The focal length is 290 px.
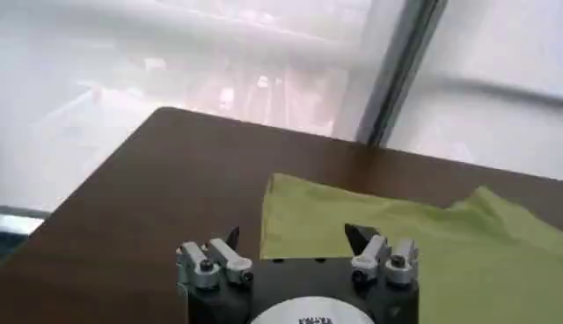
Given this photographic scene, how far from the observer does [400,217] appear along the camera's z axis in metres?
0.41

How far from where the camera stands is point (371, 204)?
42.2 centimetres

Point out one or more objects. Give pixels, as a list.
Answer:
- shirt (466, 264)

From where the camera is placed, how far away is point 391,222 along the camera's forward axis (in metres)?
0.40

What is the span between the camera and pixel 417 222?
1.341 feet
